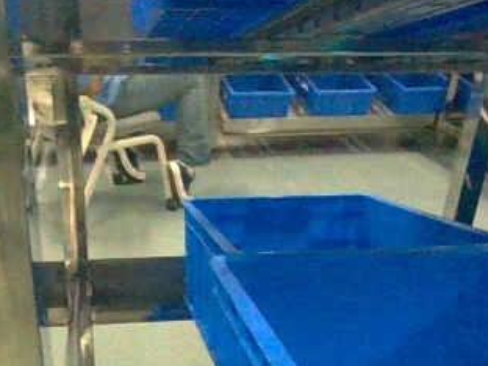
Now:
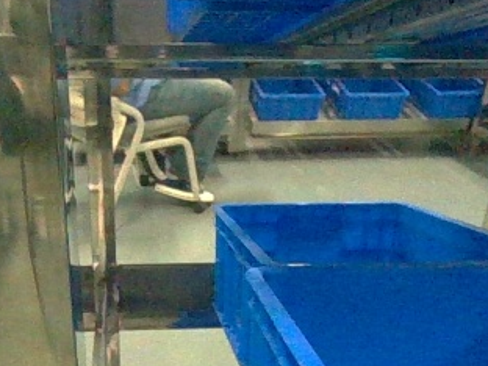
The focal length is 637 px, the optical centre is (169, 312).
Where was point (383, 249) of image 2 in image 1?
[348, 239]
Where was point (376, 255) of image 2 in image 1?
[341, 246]
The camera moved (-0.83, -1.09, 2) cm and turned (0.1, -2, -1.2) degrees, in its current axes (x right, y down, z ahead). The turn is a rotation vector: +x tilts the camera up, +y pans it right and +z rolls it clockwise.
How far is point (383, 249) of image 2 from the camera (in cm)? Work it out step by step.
Match in image 1: (348, 239)
Lens distortion: small
Without the rotation = (348, 239) rotated by (-0.1, 2, 1.2) degrees = (374, 243)
Shift in x = 374 − 383 = -9 px, too small to triangulate
Depth by eye ≈ 102.6 cm
